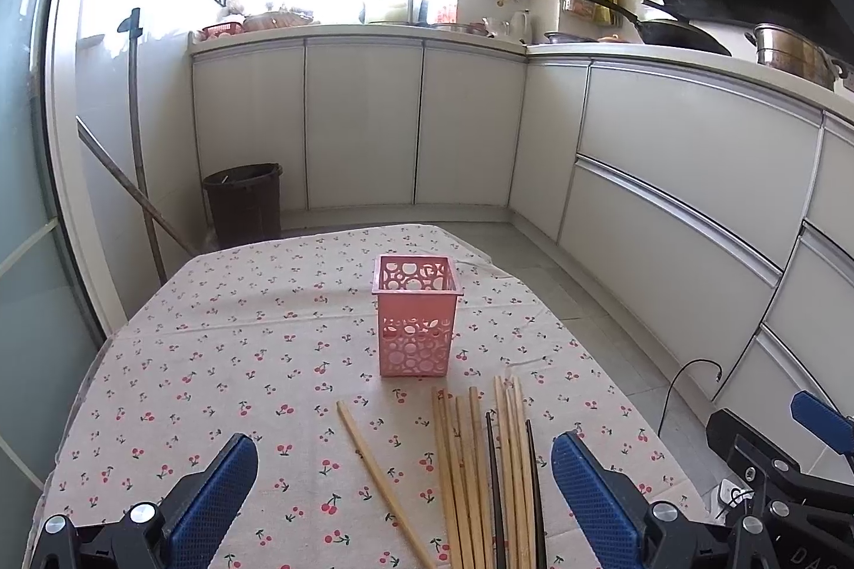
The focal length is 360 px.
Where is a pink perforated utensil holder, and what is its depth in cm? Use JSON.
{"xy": [408, 341], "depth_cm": 33.7}
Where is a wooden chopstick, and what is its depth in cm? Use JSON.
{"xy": [363, 447], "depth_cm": 29.3}
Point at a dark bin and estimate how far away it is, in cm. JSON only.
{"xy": [242, 196], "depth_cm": 90.6}
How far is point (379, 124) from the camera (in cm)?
111.3
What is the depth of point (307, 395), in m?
0.339
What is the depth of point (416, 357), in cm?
35.0
